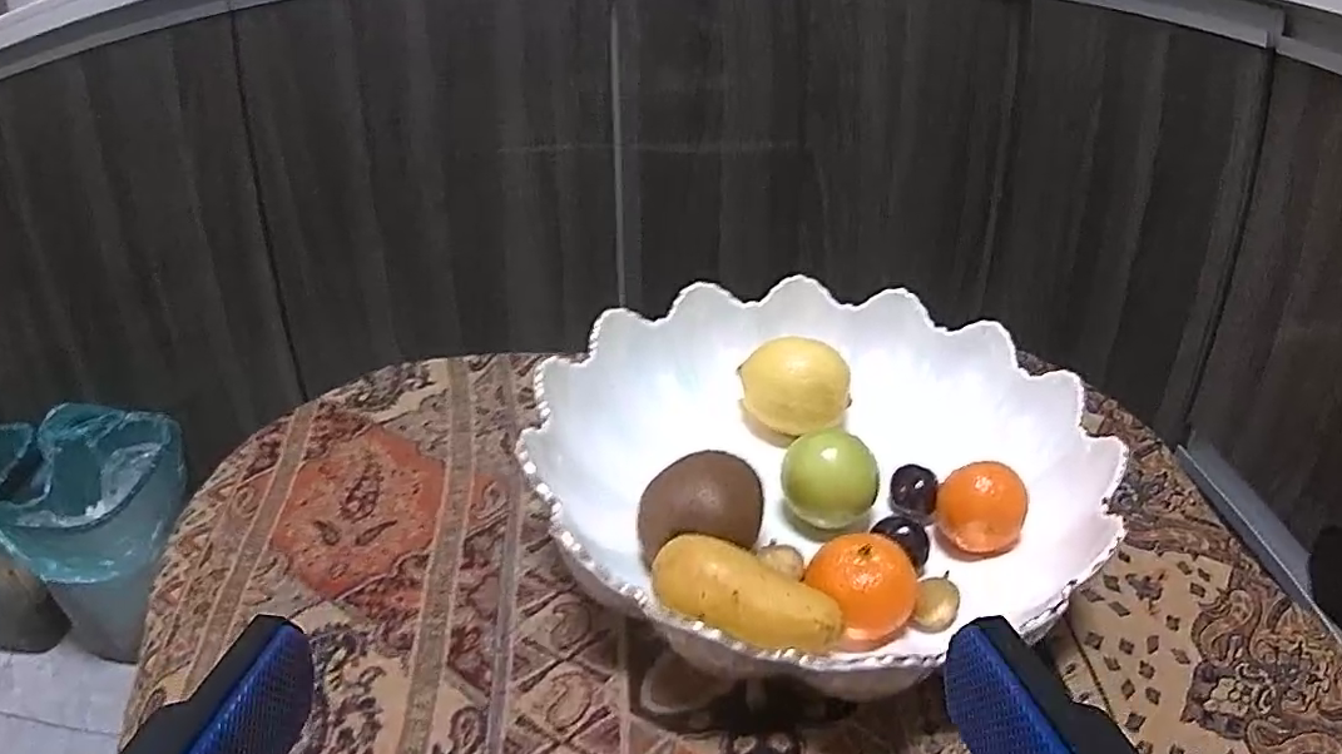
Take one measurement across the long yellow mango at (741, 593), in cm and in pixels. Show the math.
True span ≈ 7.4 cm
Endpoints: (657, 557), (840, 635)
Span in the image = √((840 - 657)² + (635 - 557)²) = 199 px
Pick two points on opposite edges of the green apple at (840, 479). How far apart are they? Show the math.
True span ≈ 4.7 cm
Endpoints: (782, 495), (879, 469)
Span in the image = √((879 - 782)² + (495 - 469)²) = 100 px
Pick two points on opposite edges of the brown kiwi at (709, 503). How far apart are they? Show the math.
True span ≈ 5.7 cm
Endpoints: (636, 521), (764, 491)
Span in the image = √((764 - 636)² + (521 - 491)²) = 131 px
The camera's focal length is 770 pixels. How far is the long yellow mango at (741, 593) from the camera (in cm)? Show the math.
Depth = focal length · true span / span in the image = 770 · 7.4 / 199 = 28.6 cm
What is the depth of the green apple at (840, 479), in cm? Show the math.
Depth = focal length · true span / span in the image = 770 · 4.7 / 100 = 36.2 cm
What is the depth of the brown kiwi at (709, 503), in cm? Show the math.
Depth = focal length · true span / span in the image = 770 · 5.7 / 131 = 33.5 cm
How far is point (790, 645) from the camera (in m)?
0.262
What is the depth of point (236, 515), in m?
0.379
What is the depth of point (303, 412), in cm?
46.4
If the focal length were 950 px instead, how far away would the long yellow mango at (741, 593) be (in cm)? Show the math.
Depth = focal length · true span / span in the image = 950 · 7.4 / 199 = 35.3 cm
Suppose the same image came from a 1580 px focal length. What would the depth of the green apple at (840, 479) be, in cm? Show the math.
Depth = focal length · true span / span in the image = 1580 · 4.7 / 100 = 74.3 cm
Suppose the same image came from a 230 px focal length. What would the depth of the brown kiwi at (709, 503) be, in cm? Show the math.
Depth = focal length · true span / span in the image = 230 · 5.7 / 131 = 10.0 cm
